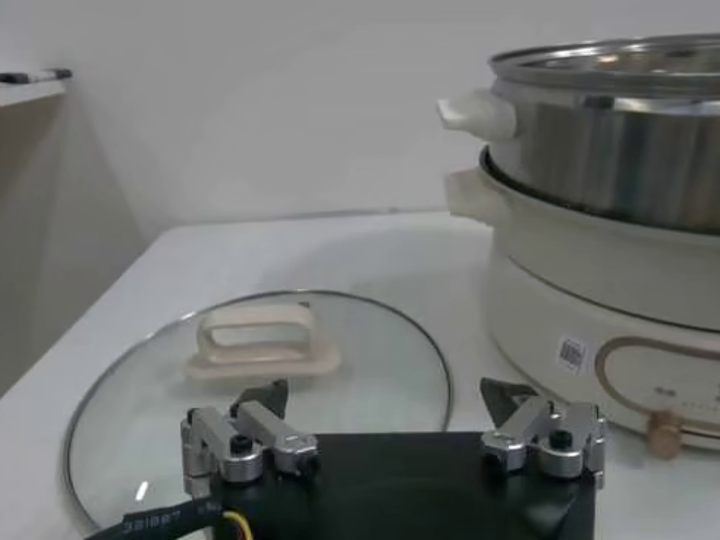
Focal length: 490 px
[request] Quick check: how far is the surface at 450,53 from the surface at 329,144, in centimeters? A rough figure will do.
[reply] My estimate is 19 centimeters.
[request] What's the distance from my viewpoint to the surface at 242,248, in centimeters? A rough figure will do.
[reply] The depth is 64 centimeters.
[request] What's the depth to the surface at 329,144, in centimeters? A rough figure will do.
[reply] Looks like 67 centimeters.
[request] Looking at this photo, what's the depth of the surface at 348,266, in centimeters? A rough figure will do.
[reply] The depth is 57 centimeters.
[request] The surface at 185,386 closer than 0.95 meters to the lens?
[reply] Yes
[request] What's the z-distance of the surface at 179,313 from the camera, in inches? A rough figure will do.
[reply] It's 20 inches away.
